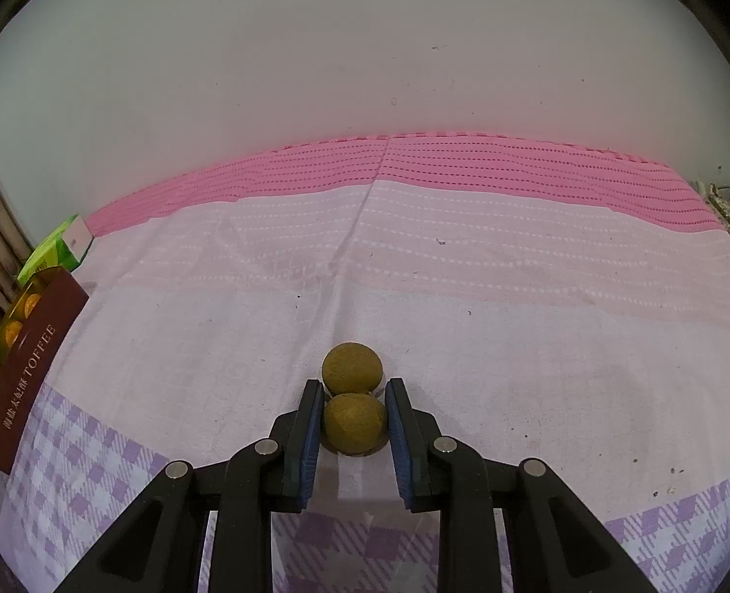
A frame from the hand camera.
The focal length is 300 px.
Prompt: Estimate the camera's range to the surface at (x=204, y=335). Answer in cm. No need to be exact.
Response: Approx. 16 cm.

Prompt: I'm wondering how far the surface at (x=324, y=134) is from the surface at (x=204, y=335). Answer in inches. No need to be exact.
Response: Approx. 13 in.

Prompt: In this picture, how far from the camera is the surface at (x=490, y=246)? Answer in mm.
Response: Approx. 183 mm.

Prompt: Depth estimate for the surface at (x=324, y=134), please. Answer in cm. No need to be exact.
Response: Approx. 37 cm.

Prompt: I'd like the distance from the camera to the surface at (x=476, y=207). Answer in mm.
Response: Approx. 217 mm.

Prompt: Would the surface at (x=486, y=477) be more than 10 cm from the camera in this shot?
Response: No.

